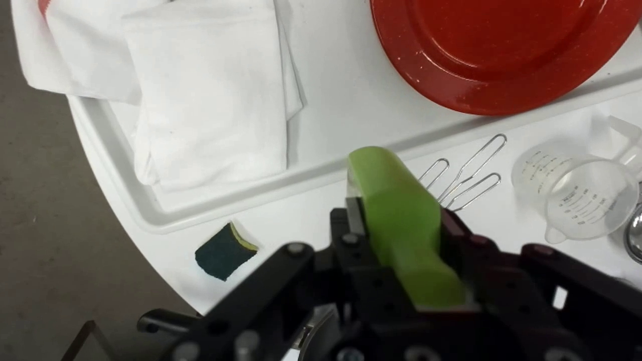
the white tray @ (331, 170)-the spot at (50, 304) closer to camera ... white tray @ (331, 170)
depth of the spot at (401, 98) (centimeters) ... 39.1
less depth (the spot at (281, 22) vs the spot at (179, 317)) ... spot at (281, 22)
